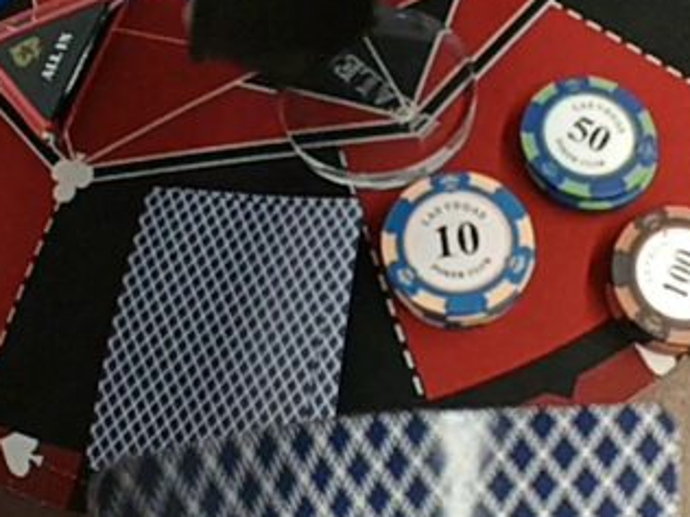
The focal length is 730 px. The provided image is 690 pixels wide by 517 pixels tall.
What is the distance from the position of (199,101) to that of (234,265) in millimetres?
59

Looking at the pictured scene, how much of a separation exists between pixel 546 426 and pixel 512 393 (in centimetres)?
12.9

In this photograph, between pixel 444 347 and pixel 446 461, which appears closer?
pixel 446 461

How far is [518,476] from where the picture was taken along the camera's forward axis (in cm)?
6.2

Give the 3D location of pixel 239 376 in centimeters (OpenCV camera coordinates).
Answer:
(-2.9, 3.2, 19.9)

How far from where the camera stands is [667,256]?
0.602ft

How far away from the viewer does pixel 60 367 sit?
0.687 feet

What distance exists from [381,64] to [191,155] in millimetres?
65

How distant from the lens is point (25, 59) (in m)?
0.249

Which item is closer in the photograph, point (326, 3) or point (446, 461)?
point (446, 461)

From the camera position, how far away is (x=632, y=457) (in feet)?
0.213

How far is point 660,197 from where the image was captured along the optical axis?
199 millimetres

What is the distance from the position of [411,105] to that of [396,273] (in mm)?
57

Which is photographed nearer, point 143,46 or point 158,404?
point 158,404

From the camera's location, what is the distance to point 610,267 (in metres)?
0.189

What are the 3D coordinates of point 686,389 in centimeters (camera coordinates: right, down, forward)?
(9.2, 3.6, 18.3)

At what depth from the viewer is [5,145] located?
0.239 m
